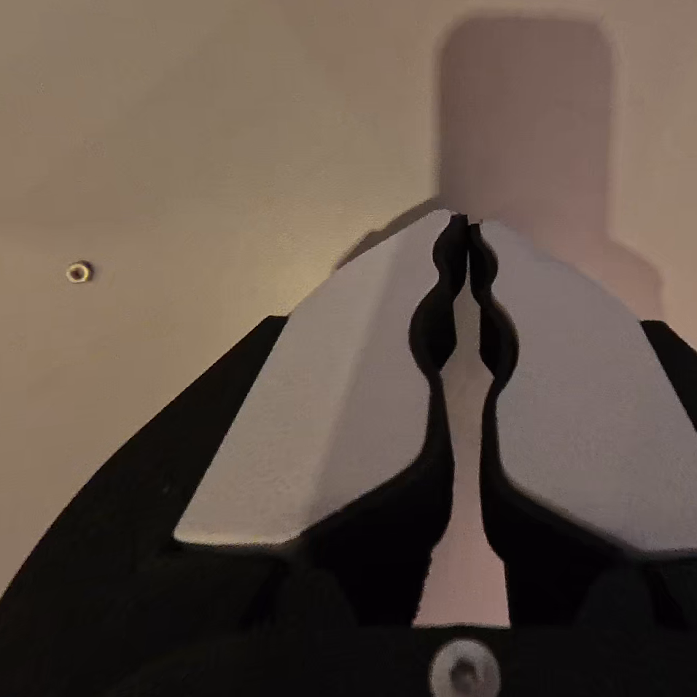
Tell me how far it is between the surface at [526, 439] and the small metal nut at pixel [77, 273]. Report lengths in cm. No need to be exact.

About 14 cm, straight-line.

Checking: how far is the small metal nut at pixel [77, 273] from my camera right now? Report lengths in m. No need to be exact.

That's 0.18 m.

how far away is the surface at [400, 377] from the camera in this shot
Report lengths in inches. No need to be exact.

Close to 3 in.

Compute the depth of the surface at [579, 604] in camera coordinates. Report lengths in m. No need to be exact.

That's 0.07 m.

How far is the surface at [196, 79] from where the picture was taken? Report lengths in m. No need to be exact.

0.16 m.

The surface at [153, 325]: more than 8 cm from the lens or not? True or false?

True

